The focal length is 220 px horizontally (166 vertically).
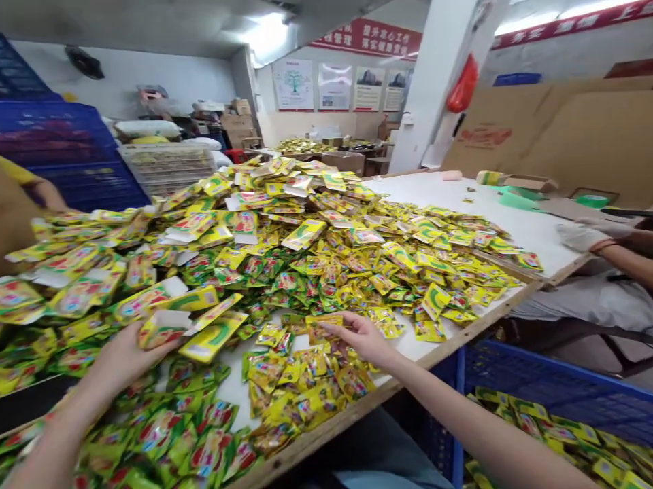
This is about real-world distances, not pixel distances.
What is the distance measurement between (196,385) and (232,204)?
1.519ft

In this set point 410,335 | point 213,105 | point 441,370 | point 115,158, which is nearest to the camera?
point 410,335

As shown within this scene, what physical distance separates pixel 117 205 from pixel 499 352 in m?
2.223

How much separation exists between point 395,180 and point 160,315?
1.558 meters

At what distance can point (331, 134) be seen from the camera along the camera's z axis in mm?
3934

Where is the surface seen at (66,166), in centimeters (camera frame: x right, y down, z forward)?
(-157.6, -62.5, 121.7)

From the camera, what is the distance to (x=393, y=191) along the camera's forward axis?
1381 mm

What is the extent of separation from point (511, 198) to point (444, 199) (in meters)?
0.308

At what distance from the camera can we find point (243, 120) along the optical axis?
3727 mm

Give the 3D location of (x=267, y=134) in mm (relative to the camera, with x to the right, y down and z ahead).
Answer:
(-1101, -2668, 3888)

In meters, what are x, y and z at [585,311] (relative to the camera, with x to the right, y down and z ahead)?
(0.852, 0.293, 0.765)

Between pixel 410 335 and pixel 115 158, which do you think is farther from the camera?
pixel 115 158

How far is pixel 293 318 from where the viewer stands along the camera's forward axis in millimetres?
462

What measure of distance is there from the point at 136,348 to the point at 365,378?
1.199 feet

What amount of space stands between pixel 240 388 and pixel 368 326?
10.42 inches

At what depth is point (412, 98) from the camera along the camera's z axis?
5.278 ft

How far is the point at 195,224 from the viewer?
17.93 inches

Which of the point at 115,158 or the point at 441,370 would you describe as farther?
the point at 115,158

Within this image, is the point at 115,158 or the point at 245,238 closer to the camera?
the point at 245,238

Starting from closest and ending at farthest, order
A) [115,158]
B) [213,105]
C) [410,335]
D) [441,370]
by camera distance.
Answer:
[410,335], [441,370], [115,158], [213,105]

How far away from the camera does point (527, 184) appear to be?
7.757 ft

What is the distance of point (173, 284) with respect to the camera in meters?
0.427

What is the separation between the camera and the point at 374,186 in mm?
1431
